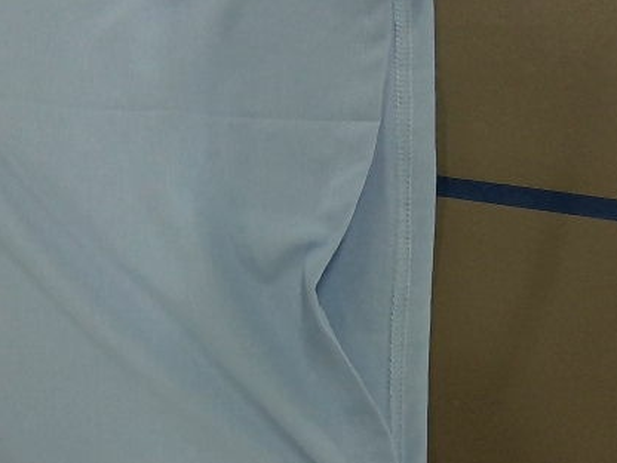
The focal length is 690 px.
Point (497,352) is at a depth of 0.32 metres.
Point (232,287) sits 0.34 metres from the camera.
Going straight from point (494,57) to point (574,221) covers 0.09 metres.
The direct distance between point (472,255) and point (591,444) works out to 0.10 metres.
